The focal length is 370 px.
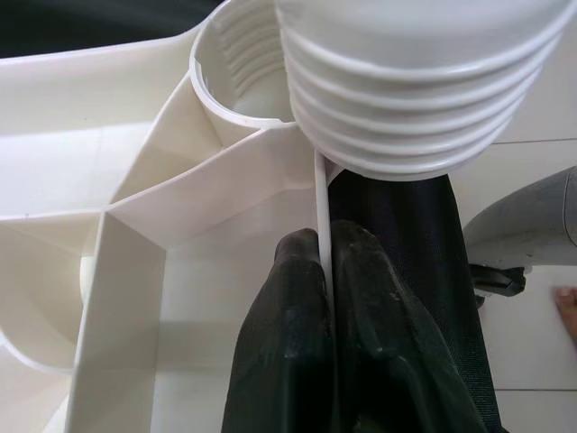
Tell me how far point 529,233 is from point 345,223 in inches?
14.93

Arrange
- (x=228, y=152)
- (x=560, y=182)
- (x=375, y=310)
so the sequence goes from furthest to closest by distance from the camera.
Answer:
(x=560, y=182)
(x=228, y=152)
(x=375, y=310)

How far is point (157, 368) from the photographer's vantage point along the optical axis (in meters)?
0.123

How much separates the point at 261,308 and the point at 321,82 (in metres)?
0.042

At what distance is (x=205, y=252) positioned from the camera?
0.453 ft

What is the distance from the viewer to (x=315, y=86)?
2.60 inches

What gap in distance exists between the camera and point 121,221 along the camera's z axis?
12.0 cm

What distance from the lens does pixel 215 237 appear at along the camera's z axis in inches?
5.47

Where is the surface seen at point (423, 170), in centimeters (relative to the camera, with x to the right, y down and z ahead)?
(2.7, -0.9, 7.5)

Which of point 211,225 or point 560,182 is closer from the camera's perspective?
point 211,225

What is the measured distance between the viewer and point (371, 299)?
6.3 centimetres

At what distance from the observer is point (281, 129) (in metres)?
0.100

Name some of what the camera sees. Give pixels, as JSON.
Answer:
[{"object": "open corner socket", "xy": [240, 76]}]

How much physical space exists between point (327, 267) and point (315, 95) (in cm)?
3.5

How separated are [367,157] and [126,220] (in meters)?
0.085

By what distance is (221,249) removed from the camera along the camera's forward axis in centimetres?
13.7

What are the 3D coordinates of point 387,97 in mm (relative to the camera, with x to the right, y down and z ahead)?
(15, -19, 59)

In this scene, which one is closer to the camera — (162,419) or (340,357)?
(340,357)
